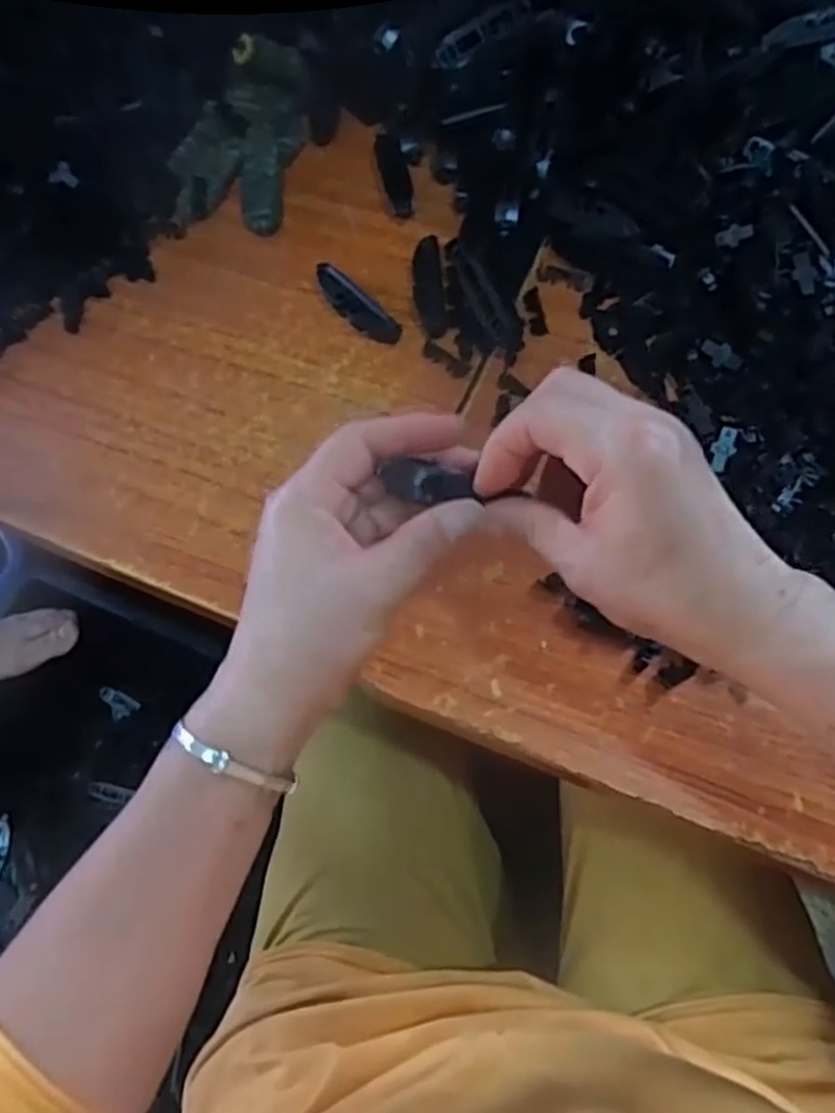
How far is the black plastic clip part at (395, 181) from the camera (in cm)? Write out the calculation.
Endpoints: (383, 132), (406, 219)
True size ≈ 6.5 cm
Apparent size = √((406 - 383)² + (219 - 132)²) = 90 px
Focal length ≈ 760 px
Depth = focal length × true size / apparent size = 760 × 6.5 / 90 = 54.9 cm
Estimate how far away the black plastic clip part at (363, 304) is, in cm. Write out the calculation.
Endpoints: (315, 268), (399, 341)
True size ≈ 7.5 cm
Apparent size = √((399 - 315)² + (341 - 268)²) = 111 px
Depth = focal length × true size / apparent size = 760 × 7.5 / 111 = 51.4 cm
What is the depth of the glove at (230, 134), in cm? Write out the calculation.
Endpoints: (245, 33), (183, 231)
True size ≈ 15.4 cm
Apparent size = √((245 - 183)² + (231 - 33)²) = 207 px
Depth = focal length × true size / apparent size = 760 × 15.4 / 207 = 56.5 cm
